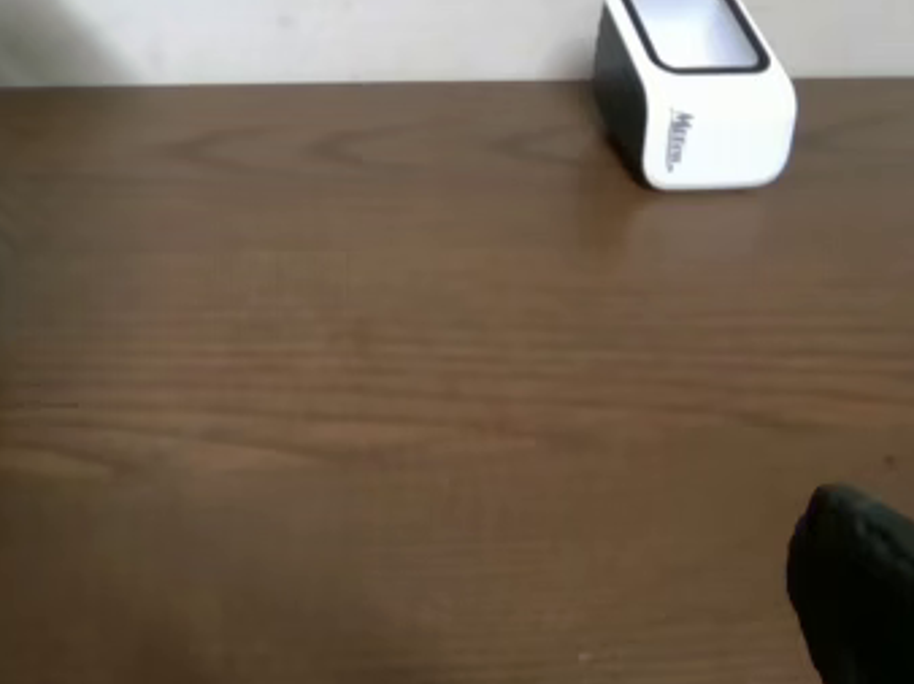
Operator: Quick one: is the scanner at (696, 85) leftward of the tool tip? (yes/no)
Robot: no
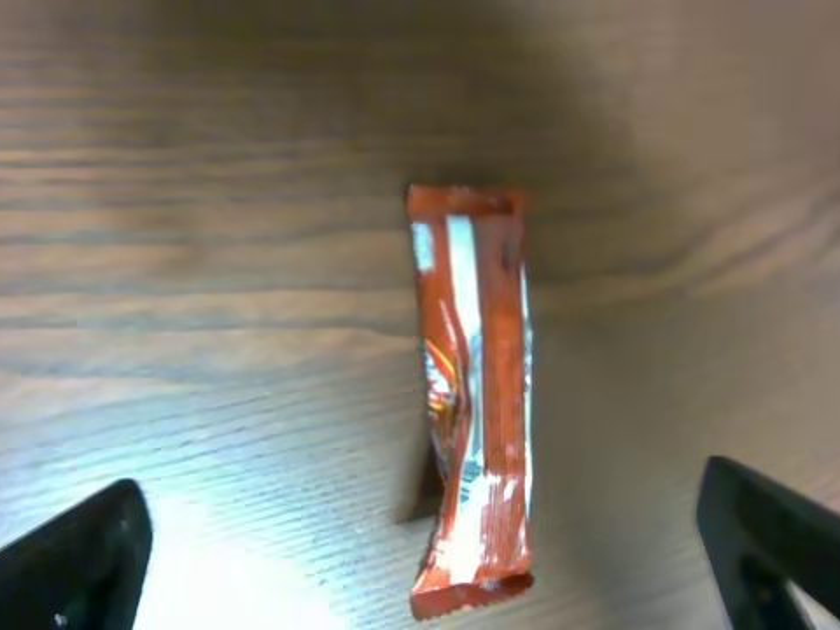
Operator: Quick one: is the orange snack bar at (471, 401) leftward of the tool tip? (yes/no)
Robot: no
